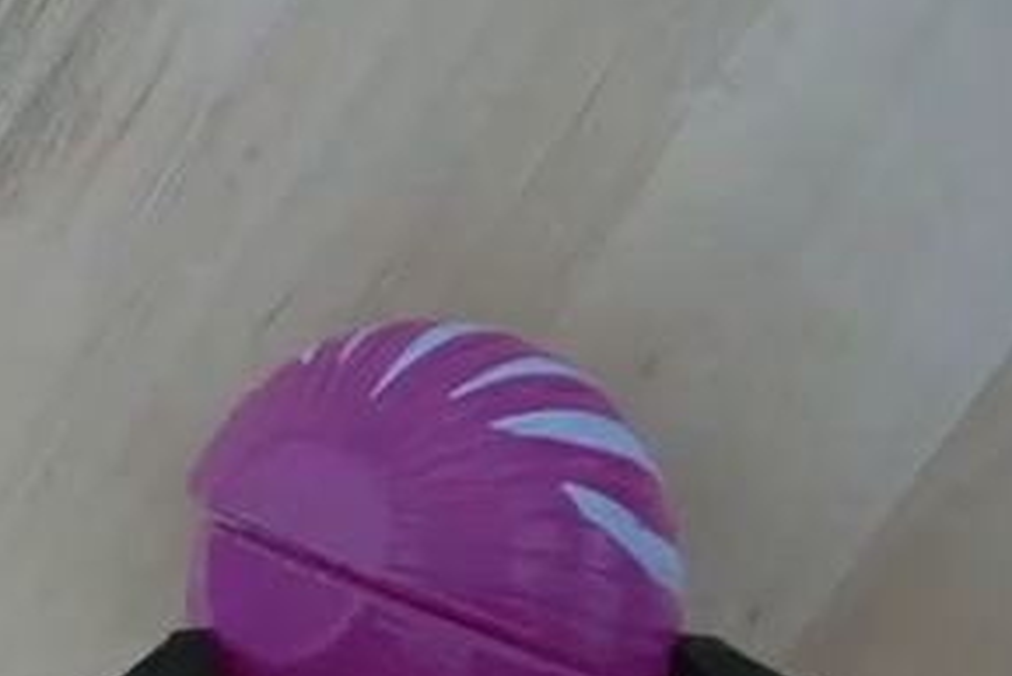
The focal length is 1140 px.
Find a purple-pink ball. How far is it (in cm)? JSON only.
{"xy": [435, 576], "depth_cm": 9.7}
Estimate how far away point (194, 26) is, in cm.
13.3
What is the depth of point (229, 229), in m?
0.14
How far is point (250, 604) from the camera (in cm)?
10.2
